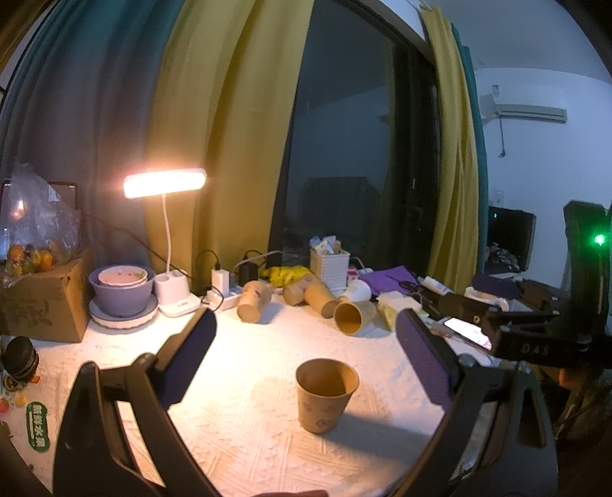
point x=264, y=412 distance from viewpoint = 0.249 m
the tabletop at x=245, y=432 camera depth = 0.209 m
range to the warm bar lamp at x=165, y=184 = 0.343 m
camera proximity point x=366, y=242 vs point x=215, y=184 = point x=215, y=184
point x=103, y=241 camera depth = 0.420 m
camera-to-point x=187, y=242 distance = 0.514 m
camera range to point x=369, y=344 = 0.434 m
